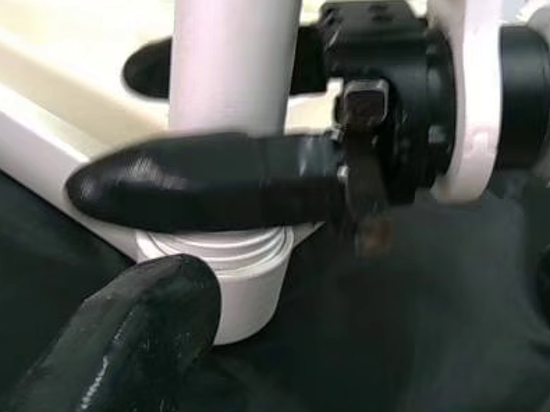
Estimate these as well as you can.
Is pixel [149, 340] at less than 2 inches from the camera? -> no
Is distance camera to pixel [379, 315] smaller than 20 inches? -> yes
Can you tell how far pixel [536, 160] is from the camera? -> around 6.3 inches
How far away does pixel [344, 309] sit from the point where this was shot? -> around 9.8 inches
